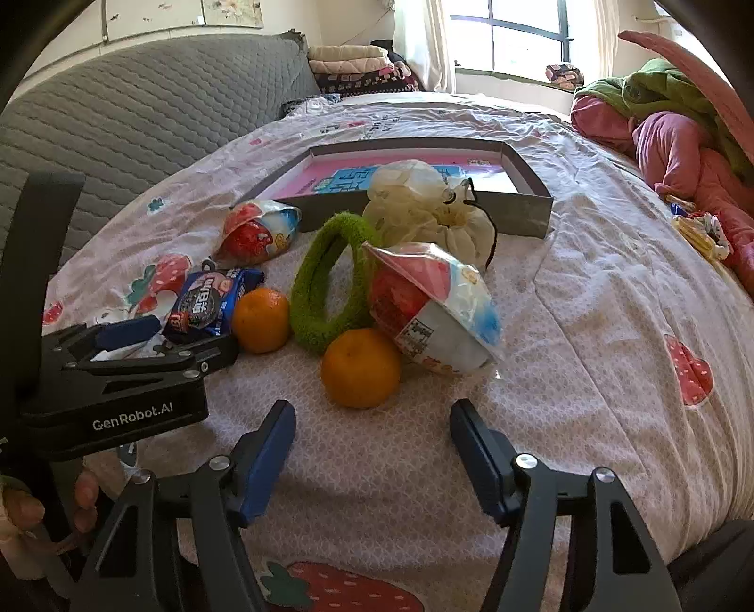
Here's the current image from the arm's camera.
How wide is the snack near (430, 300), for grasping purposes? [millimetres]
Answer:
~53 mm.
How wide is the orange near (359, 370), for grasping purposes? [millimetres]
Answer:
~36 mm.
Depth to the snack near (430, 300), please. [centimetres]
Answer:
~11 cm.
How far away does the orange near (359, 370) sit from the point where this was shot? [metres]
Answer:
~0.12 m.
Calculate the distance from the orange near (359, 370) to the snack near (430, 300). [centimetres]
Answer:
~4 cm.
